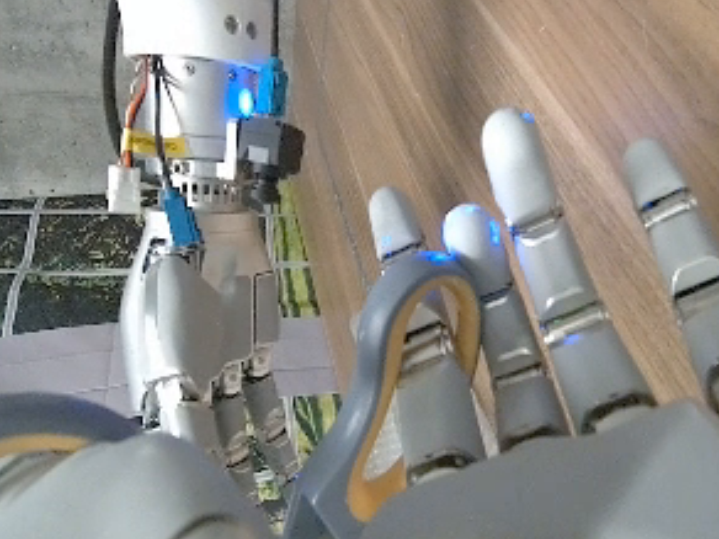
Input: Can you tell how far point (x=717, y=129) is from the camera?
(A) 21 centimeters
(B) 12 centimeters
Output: A
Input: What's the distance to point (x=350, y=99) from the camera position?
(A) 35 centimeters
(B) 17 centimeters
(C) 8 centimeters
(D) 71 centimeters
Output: D
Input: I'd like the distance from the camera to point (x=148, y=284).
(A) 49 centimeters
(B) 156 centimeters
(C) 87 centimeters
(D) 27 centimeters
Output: D
